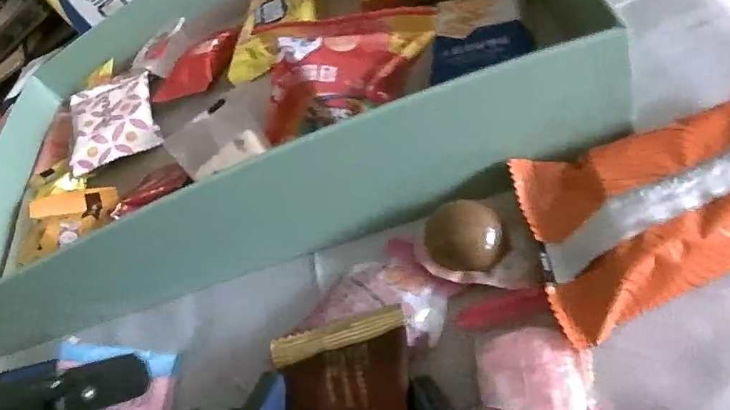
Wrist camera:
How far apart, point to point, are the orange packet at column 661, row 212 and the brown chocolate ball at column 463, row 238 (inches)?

I get 2.6 in.

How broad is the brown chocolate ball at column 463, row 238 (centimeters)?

About 2.9 cm, judging by the image.

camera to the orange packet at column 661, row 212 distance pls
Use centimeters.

I'd say 13.9 cm.

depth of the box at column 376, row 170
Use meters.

The depth is 0.181 m.

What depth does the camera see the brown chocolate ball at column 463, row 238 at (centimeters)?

Close to 17.3 cm.

